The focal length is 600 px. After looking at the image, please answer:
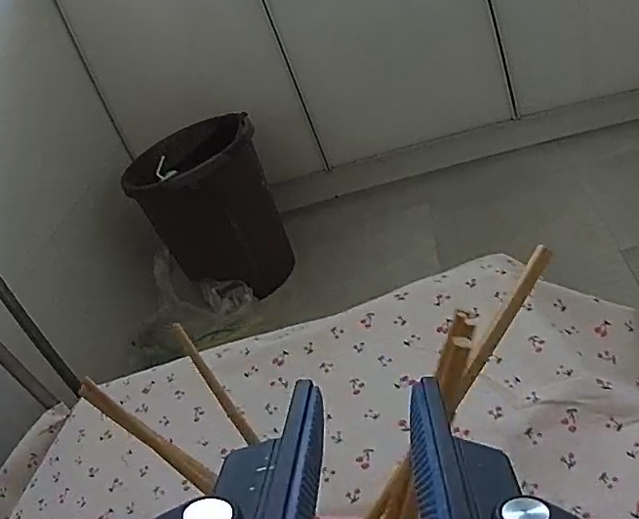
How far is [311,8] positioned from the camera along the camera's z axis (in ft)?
3.480

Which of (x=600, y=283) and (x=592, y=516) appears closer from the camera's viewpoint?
(x=592, y=516)

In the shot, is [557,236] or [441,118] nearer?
[557,236]

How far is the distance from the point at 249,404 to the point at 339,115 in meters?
0.795

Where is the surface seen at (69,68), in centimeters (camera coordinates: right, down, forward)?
(-51.0, -38.0, 110.0)

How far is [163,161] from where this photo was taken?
1124 mm

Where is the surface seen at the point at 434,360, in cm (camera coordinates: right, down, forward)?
(9.4, 8.3, 48.5)

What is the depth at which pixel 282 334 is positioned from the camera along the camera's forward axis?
1.990 ft

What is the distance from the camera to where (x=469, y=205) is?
1.148 meters

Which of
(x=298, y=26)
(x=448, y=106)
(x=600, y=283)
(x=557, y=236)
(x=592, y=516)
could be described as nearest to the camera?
(x=592, y=516)

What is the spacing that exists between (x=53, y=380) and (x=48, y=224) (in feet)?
0.869

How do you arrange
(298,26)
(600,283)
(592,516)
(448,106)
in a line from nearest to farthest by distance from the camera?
(592,516), (600,283), (298,26), (448,106)

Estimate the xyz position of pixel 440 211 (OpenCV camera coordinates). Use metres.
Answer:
(0.237, -0.095, 1.165)

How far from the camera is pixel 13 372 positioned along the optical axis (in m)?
0.640

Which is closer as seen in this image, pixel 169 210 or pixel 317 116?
pixel 169 210

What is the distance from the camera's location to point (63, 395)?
0.876 m

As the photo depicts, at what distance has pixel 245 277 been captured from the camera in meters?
1.093

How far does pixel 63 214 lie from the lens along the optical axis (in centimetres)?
100.1

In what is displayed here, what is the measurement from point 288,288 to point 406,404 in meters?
0.694

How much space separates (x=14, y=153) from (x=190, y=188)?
0.313m

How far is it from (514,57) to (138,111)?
77.6 cm

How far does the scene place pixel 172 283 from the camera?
109.4 centimetres

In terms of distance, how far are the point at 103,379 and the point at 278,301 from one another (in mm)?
352
